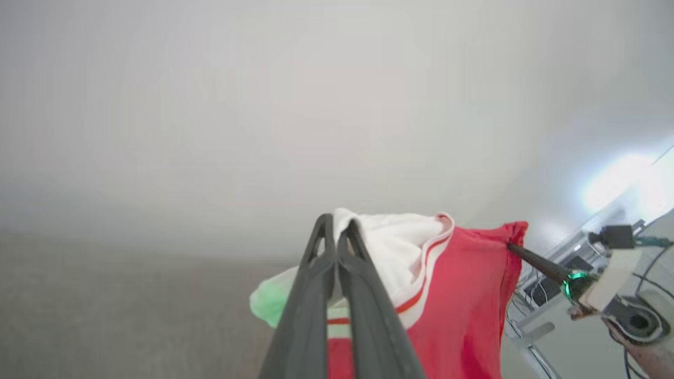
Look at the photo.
When the spot at pixel (81, 256) and the spot at pixel (228, 277) are compared by camera distance, the farther is the spot at pixel (228, 277).
The distance from the spot at pixel (236, 308) to the spot at pixel (63, 277) is 15.5 cm.
Between the spot at pixel (203, 320) and the spot at pixel (166, 345), the one closer to the camera is the spot at pixel (166, 345).
The spot at pixel (63, 277) appears at a camera distance of 21.8 cm.
The distance between the lens and the spot at pixel (236, 308) is 28.1 cm.
The actual distance between the spot at pixel (166, 345) and the spot at pixel (81, 256) is close to 12.2 cm.
